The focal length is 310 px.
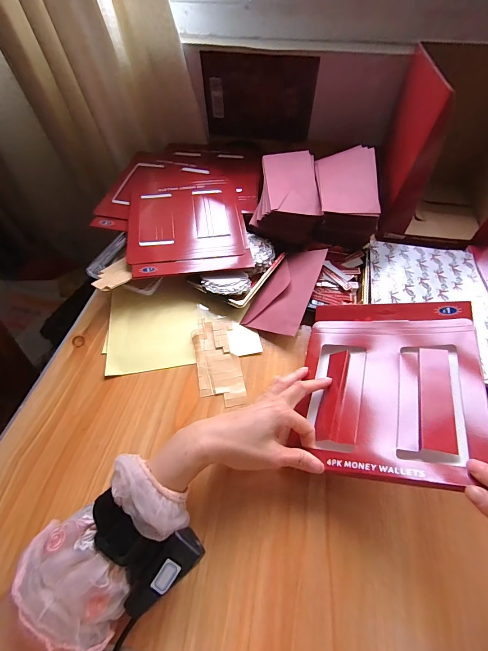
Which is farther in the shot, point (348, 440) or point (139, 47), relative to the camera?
point (139, 47)

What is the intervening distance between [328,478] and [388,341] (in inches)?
7.28

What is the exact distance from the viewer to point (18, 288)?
104.9 cm

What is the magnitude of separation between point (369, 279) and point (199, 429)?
0.36m

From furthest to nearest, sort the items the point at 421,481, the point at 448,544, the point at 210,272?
1. the point at 210,272
2. the point at 448,544
3. the point at 421,481

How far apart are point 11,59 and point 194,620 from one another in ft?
3.10

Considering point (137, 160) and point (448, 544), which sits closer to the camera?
point (448, 544)

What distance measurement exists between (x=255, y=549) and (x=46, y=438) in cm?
27.5

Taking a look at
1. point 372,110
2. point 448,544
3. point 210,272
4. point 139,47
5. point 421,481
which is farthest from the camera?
point 372,110

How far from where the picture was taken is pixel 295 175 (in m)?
0.58

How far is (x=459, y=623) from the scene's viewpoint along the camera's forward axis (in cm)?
28.2

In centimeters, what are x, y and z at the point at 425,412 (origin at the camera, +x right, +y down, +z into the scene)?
(18.6, 8.9, 31.7)

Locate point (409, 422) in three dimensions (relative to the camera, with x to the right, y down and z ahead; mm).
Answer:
(170, 100, 318)

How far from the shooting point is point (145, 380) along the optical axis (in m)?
0.43

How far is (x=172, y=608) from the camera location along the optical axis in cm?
28.5

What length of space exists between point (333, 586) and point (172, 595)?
6.03 inches

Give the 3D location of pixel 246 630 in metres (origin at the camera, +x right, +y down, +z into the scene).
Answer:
(0.002, 0.274, 0.278)

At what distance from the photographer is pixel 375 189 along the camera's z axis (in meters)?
0.53

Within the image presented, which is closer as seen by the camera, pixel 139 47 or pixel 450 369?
pixel 450 369

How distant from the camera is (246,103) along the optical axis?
0.68 m

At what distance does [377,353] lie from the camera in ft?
1.30

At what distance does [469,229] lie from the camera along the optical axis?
59.8 centimetres

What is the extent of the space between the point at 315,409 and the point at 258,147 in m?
0.65
